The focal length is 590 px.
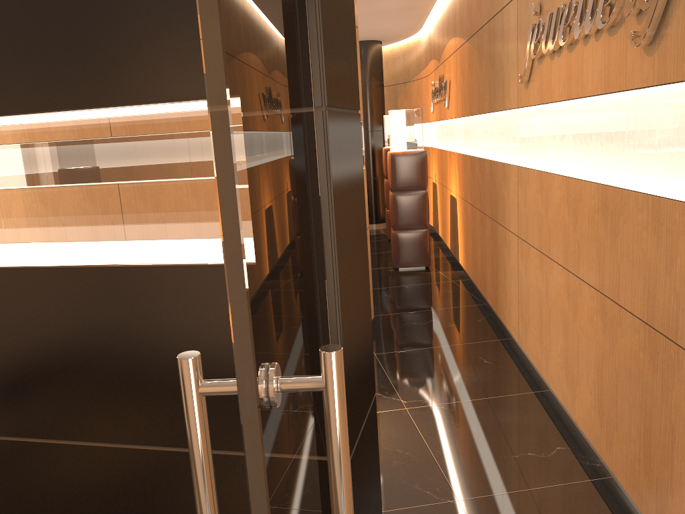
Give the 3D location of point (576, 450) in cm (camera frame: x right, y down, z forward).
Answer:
(127, 105, 321)

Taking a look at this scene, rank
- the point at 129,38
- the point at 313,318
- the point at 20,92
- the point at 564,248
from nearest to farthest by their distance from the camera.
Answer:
the point at 313,318 → the point at 129,38 → the point at 20,92 → the point at 564,248

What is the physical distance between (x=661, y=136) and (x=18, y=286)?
2.20 meters

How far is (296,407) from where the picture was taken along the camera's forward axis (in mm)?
806

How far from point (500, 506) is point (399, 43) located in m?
9.50

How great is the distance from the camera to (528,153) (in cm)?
397

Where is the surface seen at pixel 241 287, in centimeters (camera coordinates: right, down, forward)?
(-9, 3, 54)

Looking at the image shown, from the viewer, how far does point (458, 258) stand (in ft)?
24.4

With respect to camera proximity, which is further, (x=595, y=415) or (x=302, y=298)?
(x=595, y=415)

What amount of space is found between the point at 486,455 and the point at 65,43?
2.79 metres

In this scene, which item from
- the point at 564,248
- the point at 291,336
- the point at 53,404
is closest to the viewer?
the point at 291,336

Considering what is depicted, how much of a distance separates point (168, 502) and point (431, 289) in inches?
203

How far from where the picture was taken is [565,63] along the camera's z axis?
315cm

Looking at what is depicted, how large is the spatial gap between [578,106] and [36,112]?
2512 millimetres

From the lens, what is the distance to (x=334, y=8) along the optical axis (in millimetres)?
1429

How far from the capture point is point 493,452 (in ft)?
10.6

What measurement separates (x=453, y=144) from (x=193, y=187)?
6.31 m

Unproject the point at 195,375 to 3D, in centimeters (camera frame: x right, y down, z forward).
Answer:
(-15, 12, 62)

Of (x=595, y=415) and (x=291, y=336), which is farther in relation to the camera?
(x=595, y=415)

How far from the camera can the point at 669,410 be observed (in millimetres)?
2218

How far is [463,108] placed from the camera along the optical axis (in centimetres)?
648

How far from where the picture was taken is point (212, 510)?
653 mm

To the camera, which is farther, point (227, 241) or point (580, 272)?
point (580, 272)
